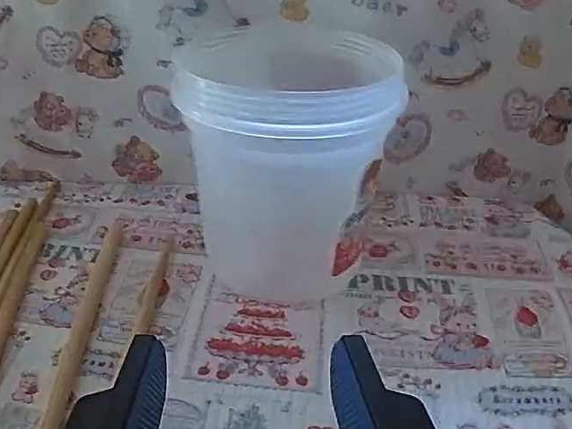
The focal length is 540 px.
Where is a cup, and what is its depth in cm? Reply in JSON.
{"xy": [288, 183], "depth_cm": 20.0}
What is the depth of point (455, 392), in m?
0.194
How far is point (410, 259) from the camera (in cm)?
26.4
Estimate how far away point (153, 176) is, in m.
0.322
